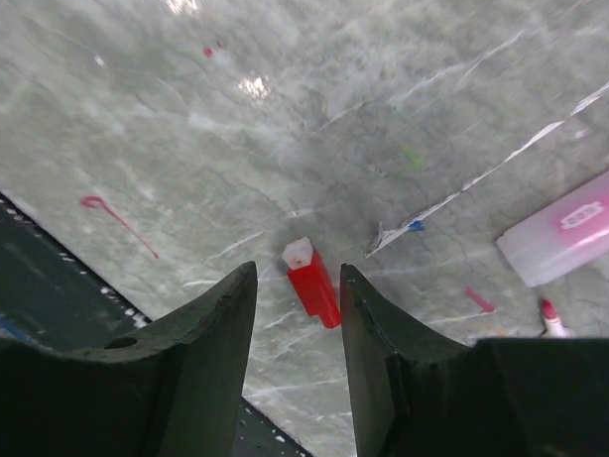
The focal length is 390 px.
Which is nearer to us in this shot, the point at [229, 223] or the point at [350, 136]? Going with the point at [350, 136].
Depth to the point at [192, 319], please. The depth is 9.1cm.
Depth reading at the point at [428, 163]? About 14.3cm from the camera.
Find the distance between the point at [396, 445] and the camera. 6.3cm, roughly.
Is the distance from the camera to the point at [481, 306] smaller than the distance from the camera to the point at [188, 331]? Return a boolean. false
